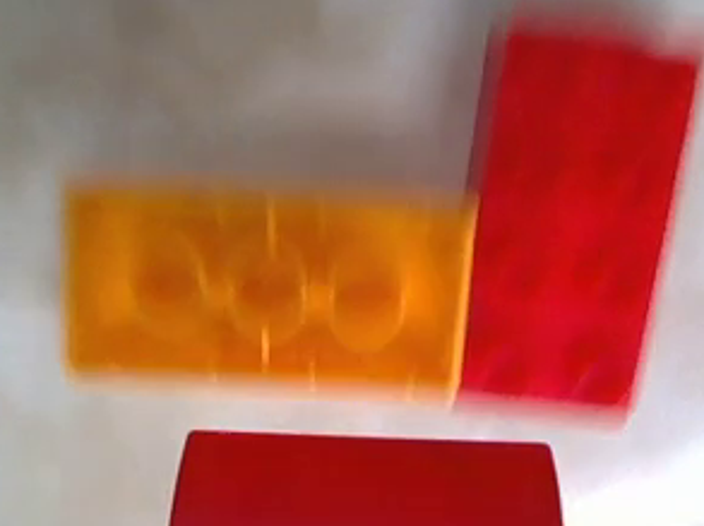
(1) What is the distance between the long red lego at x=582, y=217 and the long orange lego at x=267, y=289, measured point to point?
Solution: roughly 0.052 metres
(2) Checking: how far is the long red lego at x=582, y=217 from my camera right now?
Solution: roughly 0.152 metres
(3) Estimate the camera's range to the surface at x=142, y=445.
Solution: roughly 0.177 metres
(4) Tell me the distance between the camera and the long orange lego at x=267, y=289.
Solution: roughly 0.152 metres
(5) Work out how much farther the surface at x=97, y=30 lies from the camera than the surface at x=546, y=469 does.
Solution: roughly 0.085 metres
